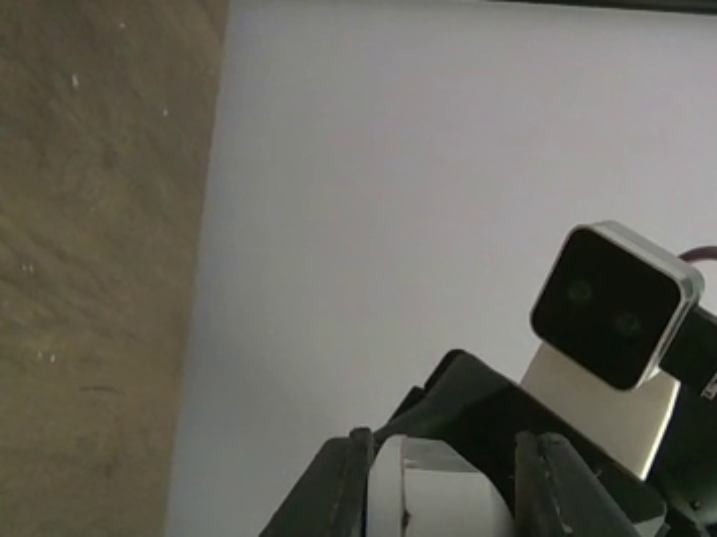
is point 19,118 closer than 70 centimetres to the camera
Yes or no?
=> yes
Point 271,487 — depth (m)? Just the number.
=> 0.796
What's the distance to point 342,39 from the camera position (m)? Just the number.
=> 0.889
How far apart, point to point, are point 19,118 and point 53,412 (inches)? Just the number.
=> 7.1
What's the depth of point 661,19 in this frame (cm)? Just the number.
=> 88.3
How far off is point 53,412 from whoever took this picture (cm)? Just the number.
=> 50.3
